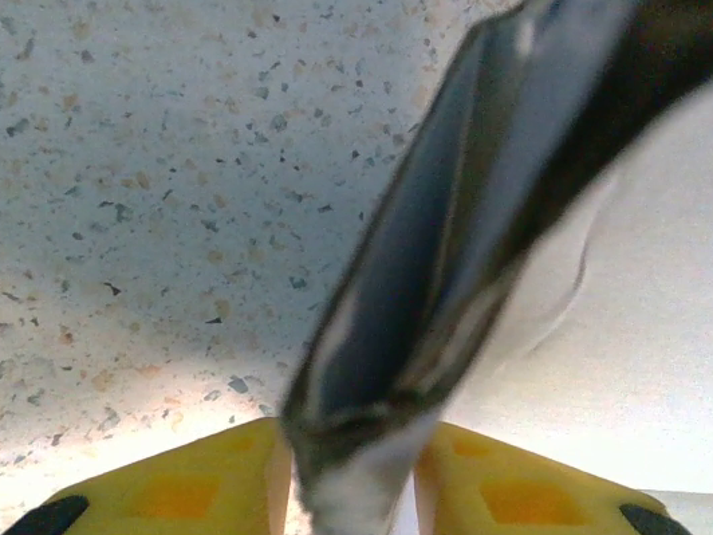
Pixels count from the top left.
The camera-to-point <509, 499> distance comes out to 7.2 centimeters.
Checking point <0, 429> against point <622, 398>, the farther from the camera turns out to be point <622, 398>.
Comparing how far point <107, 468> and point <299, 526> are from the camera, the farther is point <299, 526>.
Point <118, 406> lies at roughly 10.7 centimeters from the camera.
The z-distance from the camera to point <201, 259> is 10.8 centimeters.
